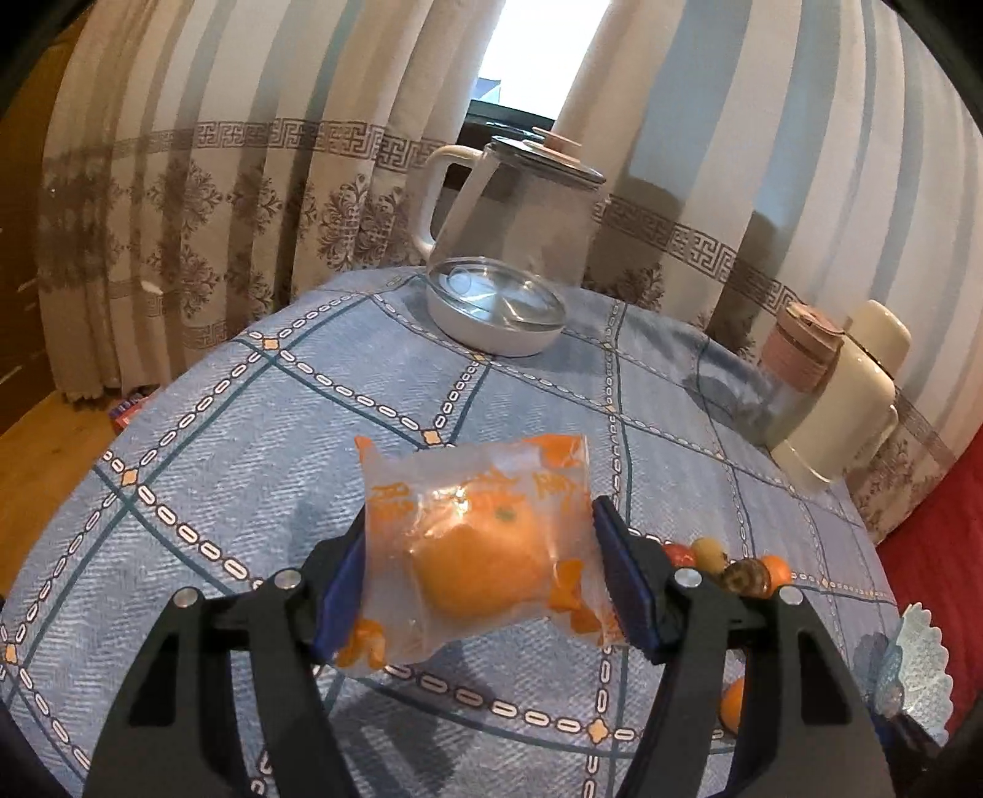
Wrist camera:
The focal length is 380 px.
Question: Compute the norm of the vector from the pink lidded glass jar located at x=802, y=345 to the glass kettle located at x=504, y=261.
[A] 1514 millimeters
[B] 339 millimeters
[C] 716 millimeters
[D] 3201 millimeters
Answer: B

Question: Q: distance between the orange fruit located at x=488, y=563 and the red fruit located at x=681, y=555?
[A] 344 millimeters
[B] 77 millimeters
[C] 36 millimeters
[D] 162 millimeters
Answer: D

